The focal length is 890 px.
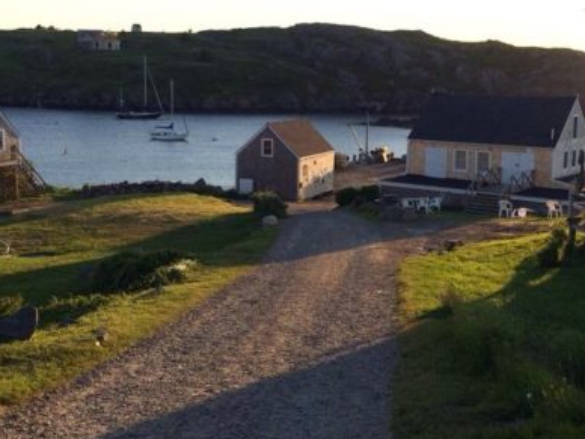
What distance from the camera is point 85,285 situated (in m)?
27.5

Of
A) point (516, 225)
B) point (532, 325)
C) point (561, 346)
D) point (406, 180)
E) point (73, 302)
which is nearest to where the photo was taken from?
point (561, 346)

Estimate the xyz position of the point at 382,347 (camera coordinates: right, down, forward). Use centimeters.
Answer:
(184, 262, 1829)

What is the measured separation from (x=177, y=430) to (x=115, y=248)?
2705 cm

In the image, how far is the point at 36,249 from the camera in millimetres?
39696

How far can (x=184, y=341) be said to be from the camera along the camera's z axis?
18.6 m

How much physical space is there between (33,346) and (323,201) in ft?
166

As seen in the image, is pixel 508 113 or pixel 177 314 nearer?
pixel 177 314

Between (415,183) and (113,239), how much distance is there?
23.1m

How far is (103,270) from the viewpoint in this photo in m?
27.2

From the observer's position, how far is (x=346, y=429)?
44.3 feet

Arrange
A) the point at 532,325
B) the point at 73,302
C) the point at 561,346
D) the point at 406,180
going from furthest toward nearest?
the point at 406,180, the point at 73,302, the point at 532,325, the point at 561,346

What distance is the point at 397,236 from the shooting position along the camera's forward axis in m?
39.0

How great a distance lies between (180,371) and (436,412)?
5237mm

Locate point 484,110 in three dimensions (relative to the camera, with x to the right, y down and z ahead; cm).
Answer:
(1311, -740, 6021)

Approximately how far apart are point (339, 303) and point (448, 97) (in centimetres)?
4171

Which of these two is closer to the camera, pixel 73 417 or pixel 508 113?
pixel 73 417

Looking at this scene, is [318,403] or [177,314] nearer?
[318,403]

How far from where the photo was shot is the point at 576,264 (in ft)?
86.6

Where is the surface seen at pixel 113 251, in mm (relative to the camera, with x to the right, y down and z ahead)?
(-7744, 1368, 38634)

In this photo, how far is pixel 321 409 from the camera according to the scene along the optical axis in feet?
47.3

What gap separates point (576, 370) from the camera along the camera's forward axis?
14.5m

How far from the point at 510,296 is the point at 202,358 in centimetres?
934
